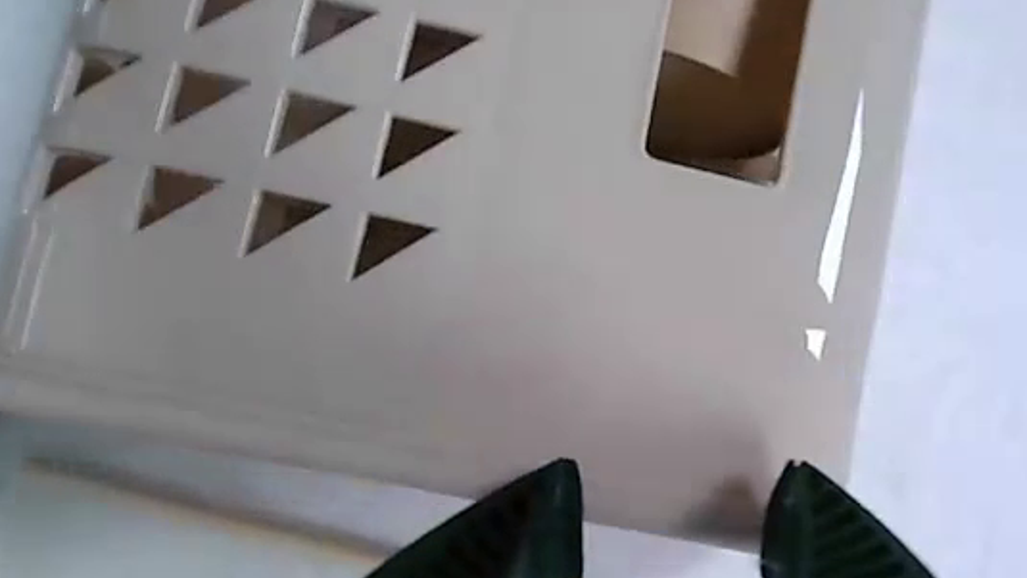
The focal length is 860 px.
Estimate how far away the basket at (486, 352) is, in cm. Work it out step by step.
Real size ~ 14.3 cm
Edges: (62, 83), (889, 227)
Size in the image = sqrt((889 - 62)**2 + (227 - 83)**2) = 839 px
Distance from the camera = focal length * real size / size in the image = 860 * 14.3 / 839 = 14.7 cm
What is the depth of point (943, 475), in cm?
19.4
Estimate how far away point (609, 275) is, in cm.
14.3
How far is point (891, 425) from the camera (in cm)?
19.3
